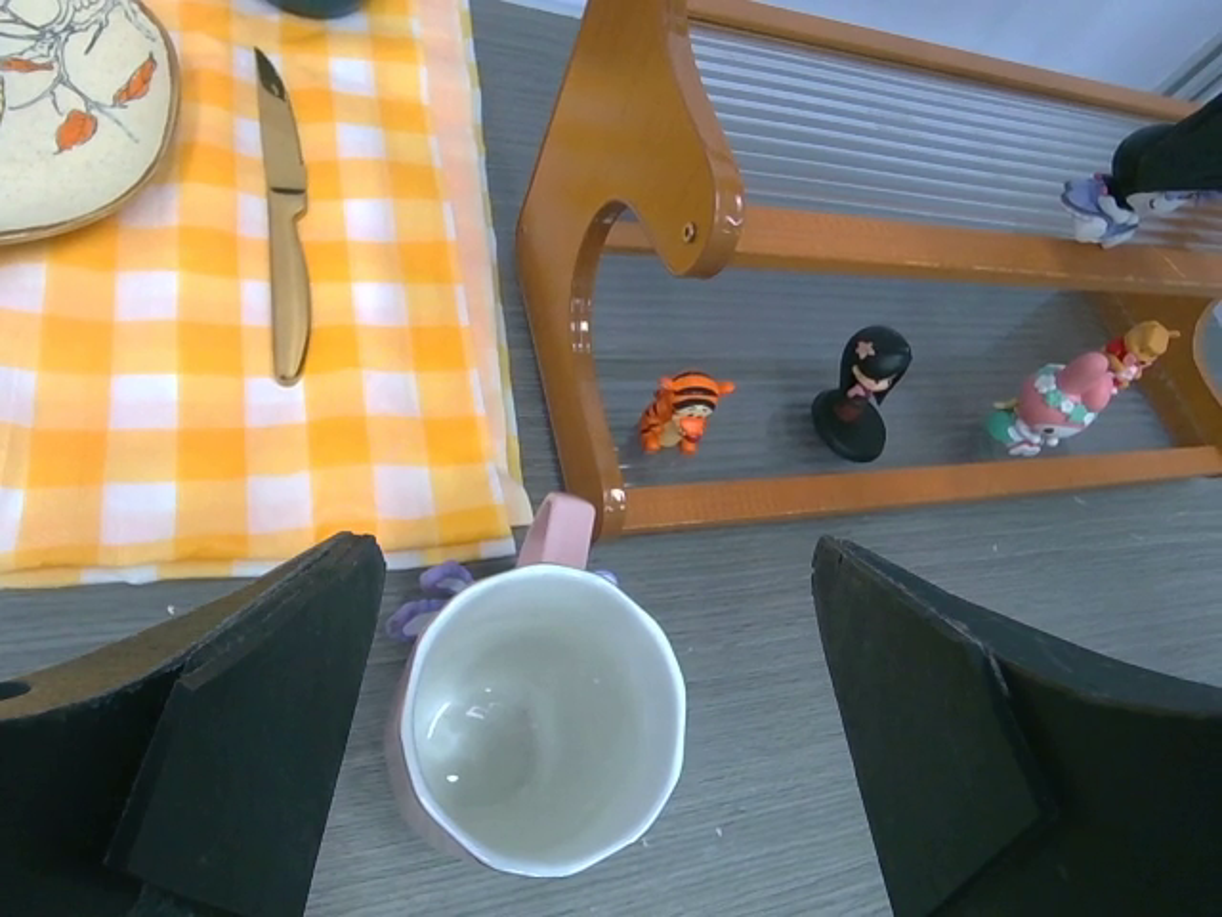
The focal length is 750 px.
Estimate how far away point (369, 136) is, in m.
0.409
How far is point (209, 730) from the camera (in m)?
0.084
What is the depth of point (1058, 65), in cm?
69.6
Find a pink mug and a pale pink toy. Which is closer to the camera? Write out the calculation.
Pink mug: pixel (537, 726), depth ~ 29.9 cm
Pale pink toy: pixel (1058, 402), depth ~ 41.0 cm
Comparison: 29.9 < 41.0
Answer: pink mug
